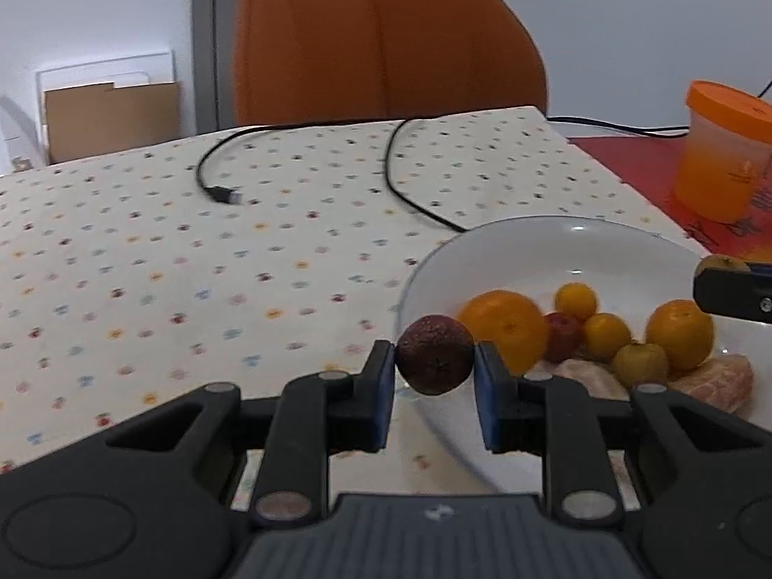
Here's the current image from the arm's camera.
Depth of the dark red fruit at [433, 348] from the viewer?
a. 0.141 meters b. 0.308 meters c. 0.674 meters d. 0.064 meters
a. 0.141 meters
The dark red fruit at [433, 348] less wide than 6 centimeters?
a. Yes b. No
a. Yes
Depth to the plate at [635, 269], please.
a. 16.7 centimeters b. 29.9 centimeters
b. 29.9 centimeters
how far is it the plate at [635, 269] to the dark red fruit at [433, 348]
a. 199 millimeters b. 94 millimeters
a. 199 millimeters
